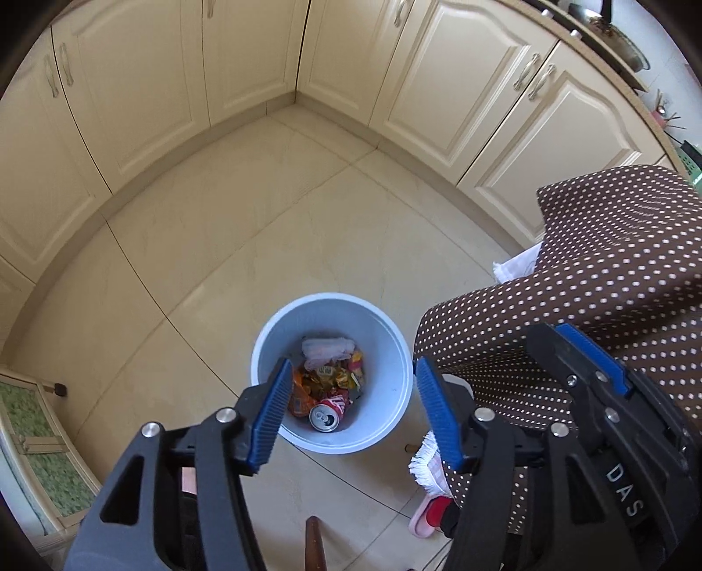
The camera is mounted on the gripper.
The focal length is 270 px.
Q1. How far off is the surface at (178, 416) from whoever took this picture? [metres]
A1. roughly 0.500 metres

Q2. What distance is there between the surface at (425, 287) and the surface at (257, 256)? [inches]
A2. roughly 19.2 inches

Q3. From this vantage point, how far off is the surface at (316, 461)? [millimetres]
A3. roughly 541 millimetres

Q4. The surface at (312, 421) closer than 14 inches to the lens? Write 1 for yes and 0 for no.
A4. 0

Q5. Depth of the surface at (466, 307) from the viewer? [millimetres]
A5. roughly 317 millimetres

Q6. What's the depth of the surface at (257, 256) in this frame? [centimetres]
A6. roughly 69.9 centimetres

